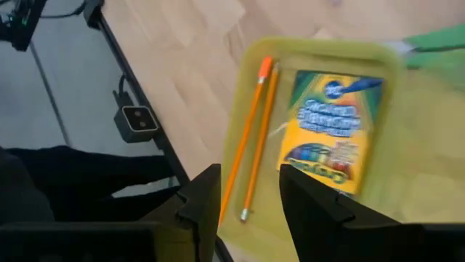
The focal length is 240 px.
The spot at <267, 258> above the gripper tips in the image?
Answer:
No.
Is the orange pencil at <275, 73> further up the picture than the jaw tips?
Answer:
Yes.
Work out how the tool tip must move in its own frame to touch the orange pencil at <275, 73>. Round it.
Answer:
I'd say 4cm right, 3cm up and 16cm forward.
